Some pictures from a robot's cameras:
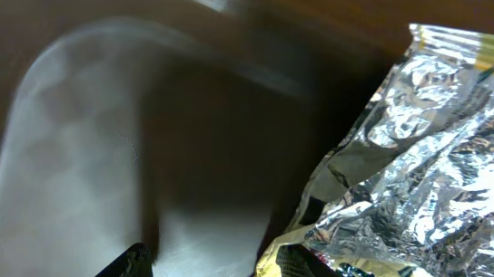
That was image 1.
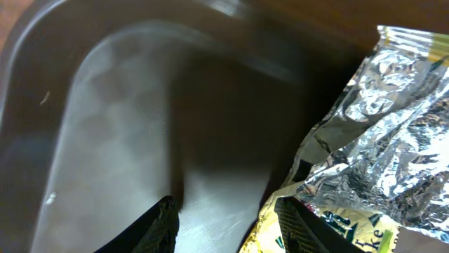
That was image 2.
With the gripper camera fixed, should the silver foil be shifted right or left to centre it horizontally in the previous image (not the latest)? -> left
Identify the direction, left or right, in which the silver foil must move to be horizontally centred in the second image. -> left
